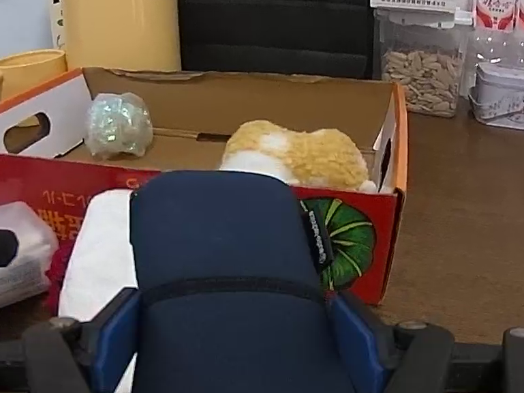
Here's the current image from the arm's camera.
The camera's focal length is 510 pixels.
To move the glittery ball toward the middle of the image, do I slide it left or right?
Right
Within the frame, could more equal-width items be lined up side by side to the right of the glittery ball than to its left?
Yes
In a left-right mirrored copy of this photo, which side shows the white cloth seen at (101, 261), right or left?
Right
